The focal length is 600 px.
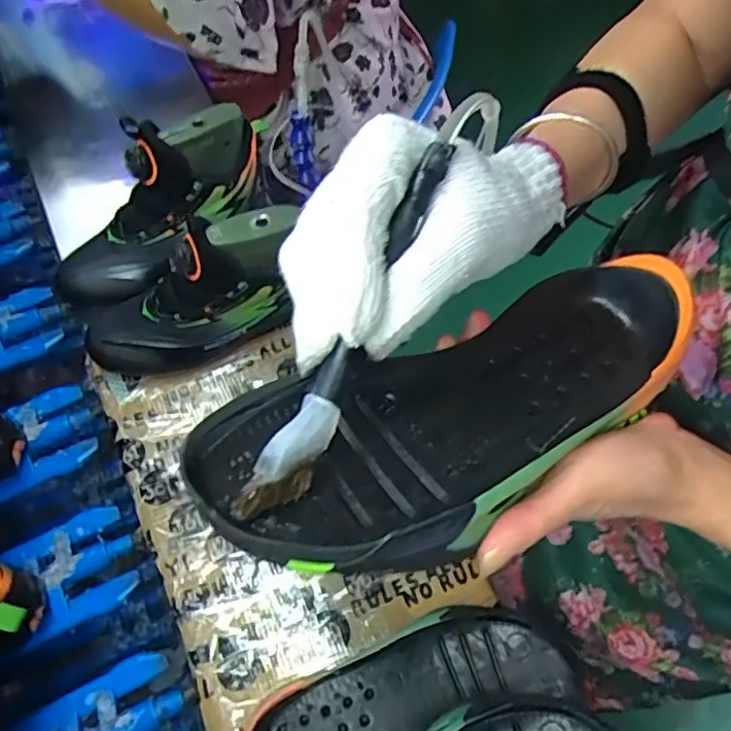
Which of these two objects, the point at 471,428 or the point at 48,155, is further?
the point at 48,155

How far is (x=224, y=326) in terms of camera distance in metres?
0.569

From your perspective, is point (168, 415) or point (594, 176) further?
point (168, 415)

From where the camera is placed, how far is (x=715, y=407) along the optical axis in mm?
352

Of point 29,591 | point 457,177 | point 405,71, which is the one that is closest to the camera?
point 457,177

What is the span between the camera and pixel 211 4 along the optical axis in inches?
26.95

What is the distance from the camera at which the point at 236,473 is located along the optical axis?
25.0 cm

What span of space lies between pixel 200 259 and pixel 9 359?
0.912 ft

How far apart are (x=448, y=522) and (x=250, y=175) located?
1.656ft

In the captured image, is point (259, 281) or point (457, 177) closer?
point (457, 177)

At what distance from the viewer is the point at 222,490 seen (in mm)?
239

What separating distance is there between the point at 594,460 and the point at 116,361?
1.487 feet

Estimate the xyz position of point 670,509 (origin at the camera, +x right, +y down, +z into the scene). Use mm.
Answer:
(140, 66, 275)

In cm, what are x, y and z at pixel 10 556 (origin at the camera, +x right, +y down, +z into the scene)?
(-31.5, 17.0, 53.1)

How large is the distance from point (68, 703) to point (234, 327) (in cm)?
34.4

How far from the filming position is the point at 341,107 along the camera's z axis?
3.048 feet

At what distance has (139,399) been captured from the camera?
575 millimetres

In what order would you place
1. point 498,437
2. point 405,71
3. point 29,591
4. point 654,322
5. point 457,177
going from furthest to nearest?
point 405,71
point 29,591
point 654,322
point 498,437
point 457,177

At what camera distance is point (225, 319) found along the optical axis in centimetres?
56.5

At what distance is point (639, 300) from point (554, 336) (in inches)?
1.98

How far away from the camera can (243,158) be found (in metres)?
0.622

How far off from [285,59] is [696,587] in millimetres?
810

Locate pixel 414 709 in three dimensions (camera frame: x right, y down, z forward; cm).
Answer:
(3.6, 25.3, 43.9)
